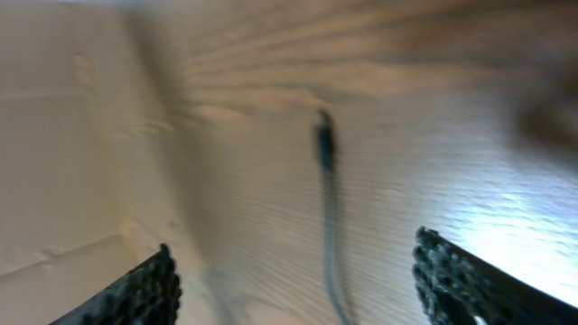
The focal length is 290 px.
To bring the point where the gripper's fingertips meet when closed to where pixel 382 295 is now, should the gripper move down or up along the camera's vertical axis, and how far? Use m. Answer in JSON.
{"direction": "down", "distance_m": 0.048}

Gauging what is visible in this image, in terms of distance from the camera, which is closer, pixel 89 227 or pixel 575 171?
pixel 575 171

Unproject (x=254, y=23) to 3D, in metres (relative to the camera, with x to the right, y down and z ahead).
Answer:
(-0.023, -0.099, 0.209)

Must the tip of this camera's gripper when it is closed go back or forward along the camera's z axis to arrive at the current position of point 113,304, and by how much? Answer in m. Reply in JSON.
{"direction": "back", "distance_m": 0.032}

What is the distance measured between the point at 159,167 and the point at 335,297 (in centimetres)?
34.3

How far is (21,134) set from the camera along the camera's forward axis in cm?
66.5

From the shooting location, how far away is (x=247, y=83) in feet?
0.76

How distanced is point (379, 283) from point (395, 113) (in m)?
0.10

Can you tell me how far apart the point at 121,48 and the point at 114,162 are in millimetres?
348

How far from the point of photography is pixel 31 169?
0.68 m

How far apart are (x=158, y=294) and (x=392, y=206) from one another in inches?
4.80

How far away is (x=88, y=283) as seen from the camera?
74.5 cm

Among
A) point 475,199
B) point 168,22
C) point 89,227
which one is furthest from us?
point 89,227

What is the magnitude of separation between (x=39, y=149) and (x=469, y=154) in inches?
34.10

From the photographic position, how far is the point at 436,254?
8.2cm

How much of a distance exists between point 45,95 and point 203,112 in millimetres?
636

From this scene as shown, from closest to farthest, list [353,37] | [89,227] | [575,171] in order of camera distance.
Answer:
[575,171]
[353,37]
[89,227]

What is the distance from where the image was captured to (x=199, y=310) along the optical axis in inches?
18.50

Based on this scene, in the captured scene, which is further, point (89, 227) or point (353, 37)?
point (89, 227)

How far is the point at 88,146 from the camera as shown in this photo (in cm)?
74.3

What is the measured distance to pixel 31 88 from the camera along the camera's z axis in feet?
2.21

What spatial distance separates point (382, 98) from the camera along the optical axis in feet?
0.49

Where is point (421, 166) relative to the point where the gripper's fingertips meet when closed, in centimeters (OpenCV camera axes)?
(6.6, -3.2, 4.7)

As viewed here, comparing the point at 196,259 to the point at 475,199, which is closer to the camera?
the point at 475,199

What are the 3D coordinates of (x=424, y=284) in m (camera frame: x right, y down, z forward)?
(0.036, 0.032, 0.076)

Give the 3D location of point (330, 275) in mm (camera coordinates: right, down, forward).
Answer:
(32, 83, 210)

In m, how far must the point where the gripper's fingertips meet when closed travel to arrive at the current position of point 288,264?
0.16
